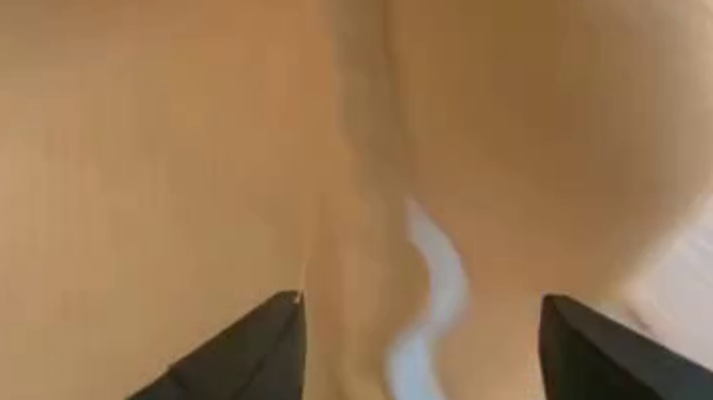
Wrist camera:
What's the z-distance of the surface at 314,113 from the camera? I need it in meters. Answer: The depth is 0.165 meters.
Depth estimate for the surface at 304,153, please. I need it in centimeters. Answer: Its depth is about 15.9 centimeters.
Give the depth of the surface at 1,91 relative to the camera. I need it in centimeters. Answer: Around 15.5 centimeters.
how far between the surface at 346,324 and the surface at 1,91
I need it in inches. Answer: Approximately 3.9 inches.
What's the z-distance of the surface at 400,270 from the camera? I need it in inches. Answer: 5.9 inches or so.
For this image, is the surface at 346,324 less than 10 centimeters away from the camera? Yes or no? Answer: no
